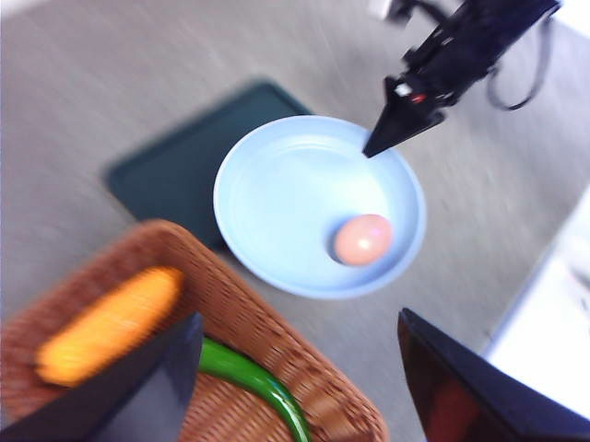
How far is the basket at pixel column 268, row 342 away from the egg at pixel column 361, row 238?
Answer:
14.0 cm
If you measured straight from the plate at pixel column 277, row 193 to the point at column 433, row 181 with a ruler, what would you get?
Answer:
22.4 cm
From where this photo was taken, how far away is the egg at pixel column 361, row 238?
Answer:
43.2 cm
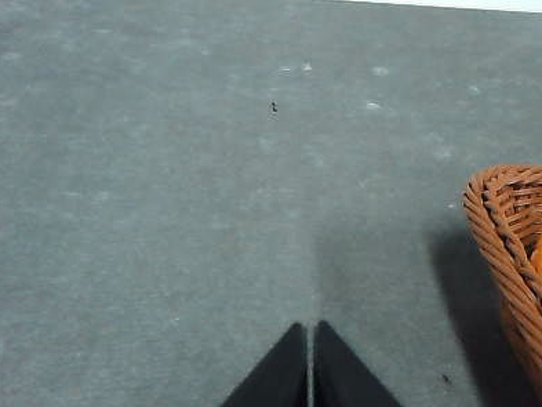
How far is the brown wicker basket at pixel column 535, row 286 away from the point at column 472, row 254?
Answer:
12.3 cm
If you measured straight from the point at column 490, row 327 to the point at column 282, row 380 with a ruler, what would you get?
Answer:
22.4 cm
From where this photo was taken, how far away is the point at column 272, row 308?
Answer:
30.3 cm
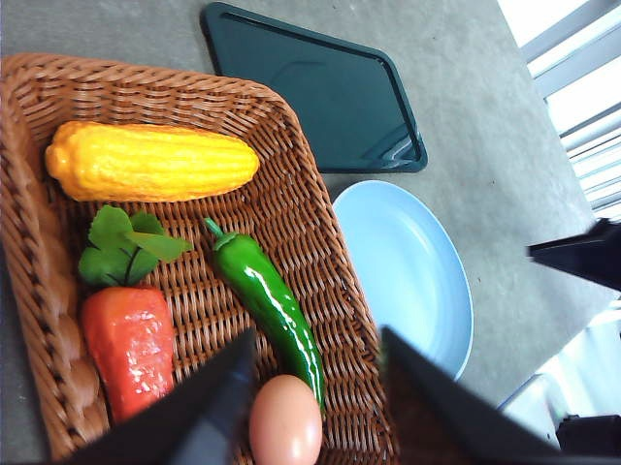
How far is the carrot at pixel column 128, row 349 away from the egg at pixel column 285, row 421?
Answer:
9.6 cm
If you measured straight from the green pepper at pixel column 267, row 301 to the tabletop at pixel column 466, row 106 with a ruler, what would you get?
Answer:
54.2 cm
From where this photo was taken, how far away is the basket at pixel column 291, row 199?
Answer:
32.9 cm
